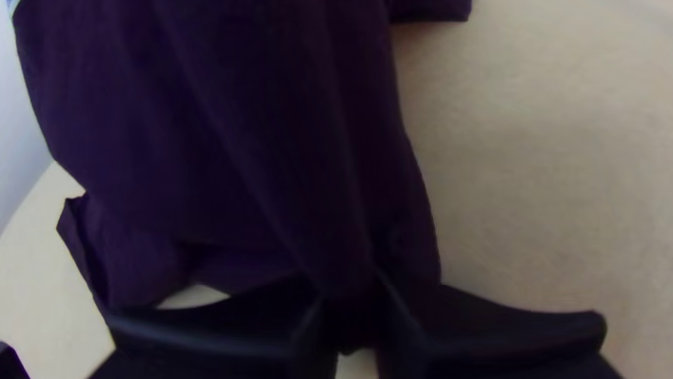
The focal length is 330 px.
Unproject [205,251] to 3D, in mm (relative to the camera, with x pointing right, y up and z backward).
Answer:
(-66, -31, -154)

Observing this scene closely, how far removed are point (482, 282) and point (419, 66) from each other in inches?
5.45

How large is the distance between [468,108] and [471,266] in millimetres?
88

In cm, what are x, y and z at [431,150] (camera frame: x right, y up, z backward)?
(4.6, 1.9, -15.5)

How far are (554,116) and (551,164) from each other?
1.31 inches

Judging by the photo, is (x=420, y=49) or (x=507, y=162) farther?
(x=420, y=49)

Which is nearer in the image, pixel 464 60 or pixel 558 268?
pixel 558 268

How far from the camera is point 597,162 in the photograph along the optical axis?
0.397ft

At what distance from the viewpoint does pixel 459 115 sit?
6.36 inches

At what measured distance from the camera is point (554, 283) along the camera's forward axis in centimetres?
10.3

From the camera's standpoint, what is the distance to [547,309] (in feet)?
0.324

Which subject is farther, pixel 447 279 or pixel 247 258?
pixel 247 258

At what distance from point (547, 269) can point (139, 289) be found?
0.201 m

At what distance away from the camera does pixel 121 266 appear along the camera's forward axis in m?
0.167

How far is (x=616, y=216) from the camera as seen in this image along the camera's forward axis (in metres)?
0.105

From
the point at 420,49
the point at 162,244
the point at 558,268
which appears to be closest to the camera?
the point at 558,268

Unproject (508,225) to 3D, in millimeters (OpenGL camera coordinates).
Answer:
(71, -15, -122)

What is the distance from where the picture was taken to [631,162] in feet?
0.372

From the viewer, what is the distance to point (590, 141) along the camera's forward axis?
0.128 m

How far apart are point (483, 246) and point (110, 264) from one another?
0.211m

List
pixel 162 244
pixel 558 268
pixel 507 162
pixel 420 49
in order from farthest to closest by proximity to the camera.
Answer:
pixel 420 49 > pixel 162 244 > pixel 507 162 > pixel 558 268

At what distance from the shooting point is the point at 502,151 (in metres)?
0.142

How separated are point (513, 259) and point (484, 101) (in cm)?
9.0
